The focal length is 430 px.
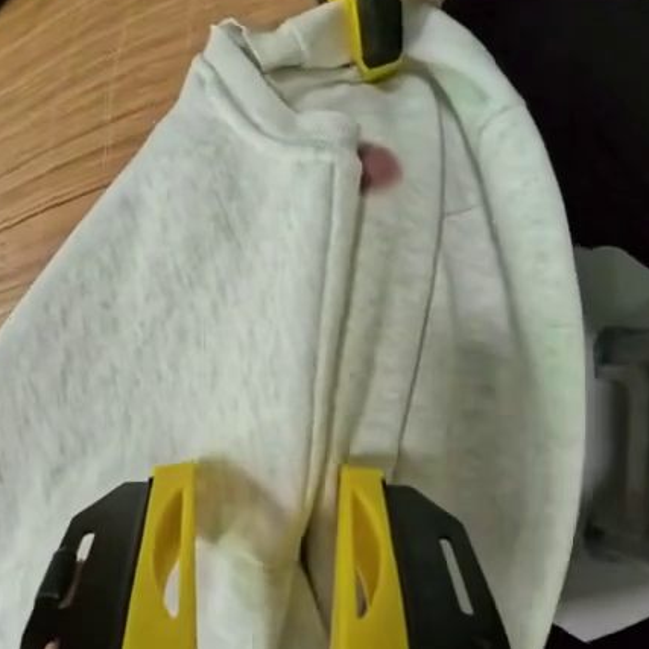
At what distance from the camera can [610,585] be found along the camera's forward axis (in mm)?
817

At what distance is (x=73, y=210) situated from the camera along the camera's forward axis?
399mm

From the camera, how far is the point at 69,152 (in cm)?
42.3

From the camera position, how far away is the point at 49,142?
437 mm

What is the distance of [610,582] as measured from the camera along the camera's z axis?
81.9cm

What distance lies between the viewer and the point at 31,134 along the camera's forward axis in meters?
0.45

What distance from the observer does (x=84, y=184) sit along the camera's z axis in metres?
0.41

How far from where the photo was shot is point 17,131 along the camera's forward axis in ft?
1.52
